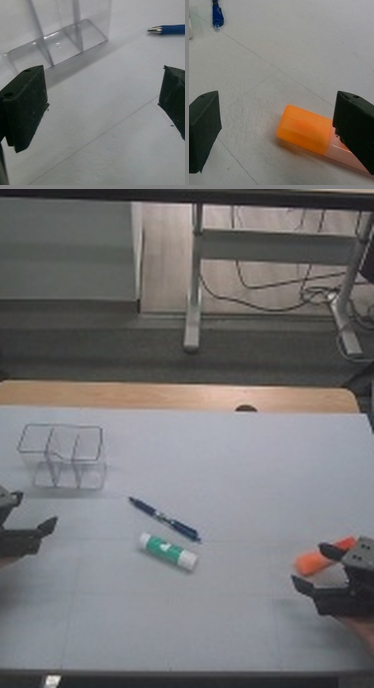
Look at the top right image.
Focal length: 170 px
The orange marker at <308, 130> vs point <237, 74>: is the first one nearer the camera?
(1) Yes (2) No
1

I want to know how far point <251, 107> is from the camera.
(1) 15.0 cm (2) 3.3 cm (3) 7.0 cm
1

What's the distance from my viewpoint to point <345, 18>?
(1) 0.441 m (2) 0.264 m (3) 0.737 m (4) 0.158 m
2

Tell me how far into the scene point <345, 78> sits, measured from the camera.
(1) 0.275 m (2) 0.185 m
2

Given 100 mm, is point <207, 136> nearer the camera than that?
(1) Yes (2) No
1

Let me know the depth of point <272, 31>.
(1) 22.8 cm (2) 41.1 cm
1

